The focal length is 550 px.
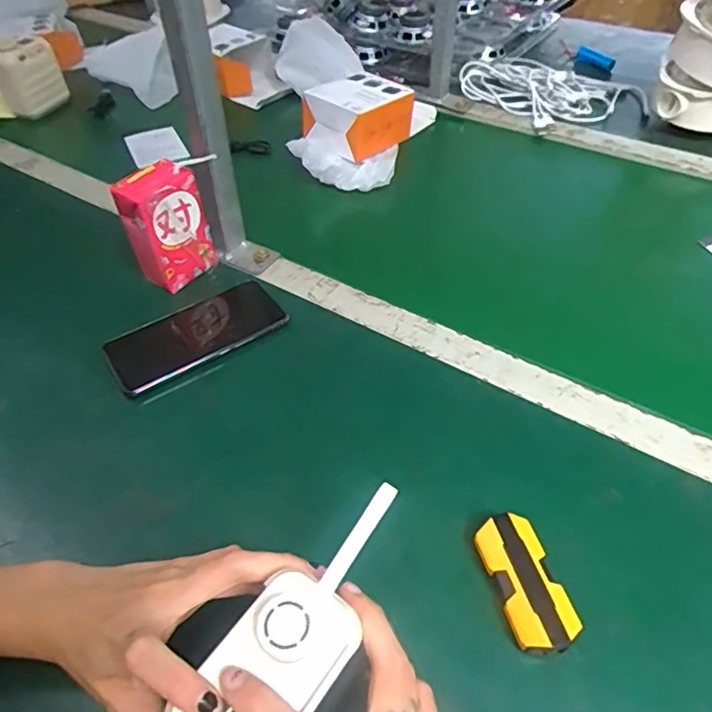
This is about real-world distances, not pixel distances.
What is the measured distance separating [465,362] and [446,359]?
0.055 feet

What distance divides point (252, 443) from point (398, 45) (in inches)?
30.66

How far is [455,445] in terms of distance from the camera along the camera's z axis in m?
0.414

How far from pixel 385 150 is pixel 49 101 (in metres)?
0.640

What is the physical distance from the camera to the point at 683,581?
0.341 m

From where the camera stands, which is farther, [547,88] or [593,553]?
[547,88]

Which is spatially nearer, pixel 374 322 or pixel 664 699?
pixel 664 699

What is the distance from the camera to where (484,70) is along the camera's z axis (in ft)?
2.830

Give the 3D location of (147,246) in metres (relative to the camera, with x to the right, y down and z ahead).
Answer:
(-0.195, -0.102, 0.512)

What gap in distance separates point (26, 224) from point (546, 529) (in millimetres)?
754

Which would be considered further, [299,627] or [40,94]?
[40,94]

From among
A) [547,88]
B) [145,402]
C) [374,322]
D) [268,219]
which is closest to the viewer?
[145,402]

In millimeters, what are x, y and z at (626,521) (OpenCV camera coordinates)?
(183, 112, 370)

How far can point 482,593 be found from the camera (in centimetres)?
33.9

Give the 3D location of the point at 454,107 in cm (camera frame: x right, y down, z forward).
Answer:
(14.7, -37.1, 81.6)

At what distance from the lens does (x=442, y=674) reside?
1.015 ft

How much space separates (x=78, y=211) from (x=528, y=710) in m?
0.733

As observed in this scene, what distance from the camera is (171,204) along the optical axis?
49.7cm

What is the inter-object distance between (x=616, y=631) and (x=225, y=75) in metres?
0.876

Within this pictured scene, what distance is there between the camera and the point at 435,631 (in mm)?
323

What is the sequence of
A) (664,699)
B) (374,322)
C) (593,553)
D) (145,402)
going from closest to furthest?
(664,699)
(593,553)
(145,402)
(374,322)

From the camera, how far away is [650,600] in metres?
0.335

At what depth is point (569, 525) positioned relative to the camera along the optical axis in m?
0.369
